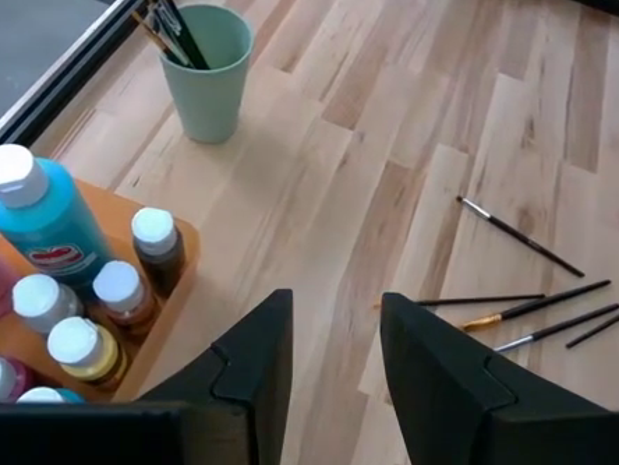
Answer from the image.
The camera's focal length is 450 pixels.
what is distance of the spot at pixel (x=140, y=173) to the camera
In inches, please. Number only. 16.6
How much distance separates the camera from the spot at pixel (x=56, y=249) (inches)? Number only. 10.5
What distance separates the spot at pixel (x=464, y=252) from the camera (inches)? Number only. 17.1
which of the spot at pixel (x=116, y=91) and the spot at pixel (x=170, y=285) does the camera see from farther away spot at pixel (x=116, y=91)
Estimate the true distance between the spot at pixel (x=140, y=173) and the spot at pixel (x=116, y=91). In inches, please. Number only. 4.2
depth of the spot at pixel (x=230, y=45)
In inches, please. Number only. 16.1
